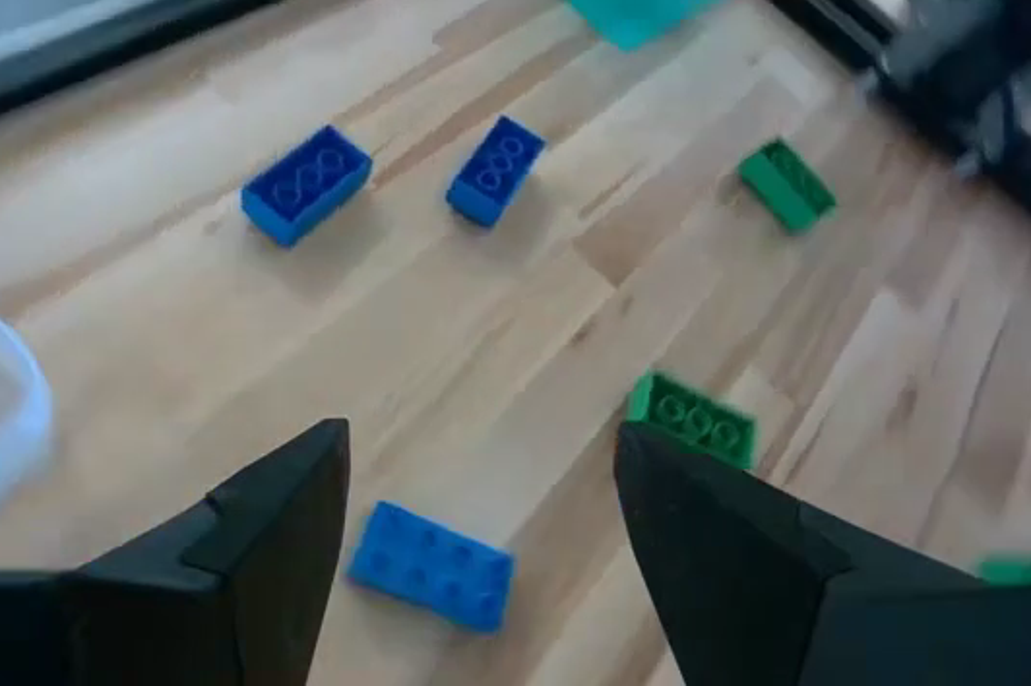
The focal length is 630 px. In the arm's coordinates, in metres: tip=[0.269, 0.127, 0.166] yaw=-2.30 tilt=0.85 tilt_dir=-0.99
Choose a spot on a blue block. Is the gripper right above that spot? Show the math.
Blue block: at (417, 561)
Where the gripper would land: (344, 574)
Gap right in the picture ~ 0.026 m
Gap up in the picture ~ 0.003 m
Picture right, in the arm's axes = (cos(yaw), sin(yaw)) = (cos(-2.30), sin(-2.30)) = (-0.666, -0.746)
Picture up, in the arm's axes = (-sin(yaw), cos(yaw)) = (0.746, -0.666)
Move = gap right * picture right + gap up * picture up = 0.026 * (-0.666, -0.746) + 0.003 * (0.746, -0.666) = (-0.015, -0.021) m
New position = tip + move = (0.269, 0.127) + (-0.015, -0.021) = (0.254, 0.106) m
Distance to move = sqrt((-0.015)**2 + (-0.021)**2) = 0.026 m
Lined up (within 0.02 m)? 0.026 >= 0.02, so no
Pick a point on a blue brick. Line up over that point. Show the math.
Blue brick: at (485, 185)
Where the gripper would land: (344, 574)
Gap right in the picture ~ 0.061 m
Gap up in the picture ~ 0.203 m
Picture right, in the arm's axes = (cos(yaw), sin(yaw)) = (cos(-2.30), sin(-2.30)) = (-0.666, -0.746)
Picture up, in the arm's axes = (-sin(yaw), cos(yaw)) = (0.746, -0.666)
Move = gap right * picture right + gap up * picture up = 0.061 * (-0.666, -0.746) + 0.203 * (0.746, -0.666) = (0.111, -0.181) m
New position = tip + move = (0.269, 0.127) + (0.111, -0.181) = (0.380, -0.054) m
Distance to move = sqrt(0.111**2 + (-0.181)**2) = 0.212 m
Lined up before the move (within 0.02 m)? 0.212 >= 0.02, so no
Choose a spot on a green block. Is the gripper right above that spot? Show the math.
Green block: at (710, 427)
Where the gripper would land: (344, 574)
Gap right in the picture ~ 0.182 m
Gap up in the picture ~ 0.074 m
Picture right, in the arm's axes = (cos(yaw), sin(yaw)) = (cos(-2.30), sin(-2.30)) = (-0.666, -0.746)
Picture up, in the arm's axes = (-sin(yaw), cos(yaw)) = (0.746, -0.666)
Move = gap right * picture right + gap up * picture up = 0.182 * (-0.666, -0.746) + 0.074 * (0.746, -0.666) = (-0.066, -0.185) m
New position = tip + move = (0.269, 0.127) + (-0.066, -0.185) = (0.203, -0.058) m
Distance to move = sqrt((-0.066)**2 + (-0.185)**2) = 0.196 m
Lined up (within 0.02 m)? 0.196 >= 0.02, so no
